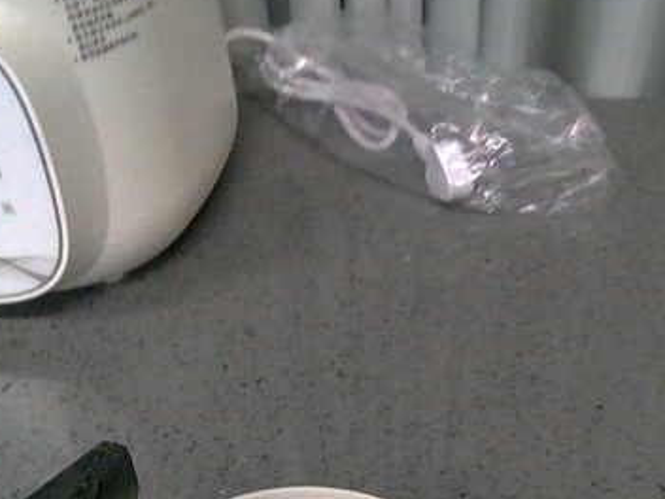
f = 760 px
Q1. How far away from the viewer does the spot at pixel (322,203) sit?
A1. 17.3 in

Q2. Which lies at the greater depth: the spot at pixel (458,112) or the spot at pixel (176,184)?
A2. the spot at pixel (458,112)

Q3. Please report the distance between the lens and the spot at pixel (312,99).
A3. 19.9 in

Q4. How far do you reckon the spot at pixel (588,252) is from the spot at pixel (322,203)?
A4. 6.0 in

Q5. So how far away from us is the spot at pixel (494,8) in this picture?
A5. 20.4 in

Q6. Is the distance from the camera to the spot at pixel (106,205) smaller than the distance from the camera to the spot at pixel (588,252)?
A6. yes

